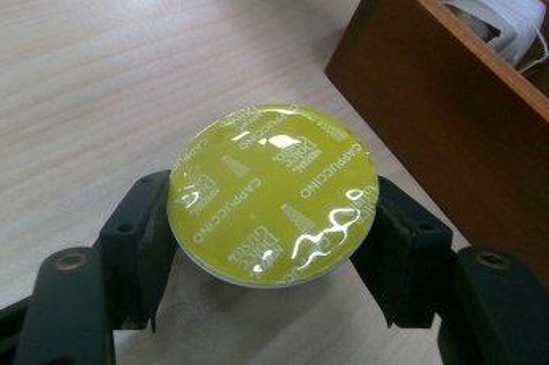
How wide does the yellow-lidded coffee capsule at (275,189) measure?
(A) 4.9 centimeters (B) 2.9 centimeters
(A)
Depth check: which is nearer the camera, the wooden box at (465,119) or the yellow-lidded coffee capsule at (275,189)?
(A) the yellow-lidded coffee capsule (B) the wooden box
(A)
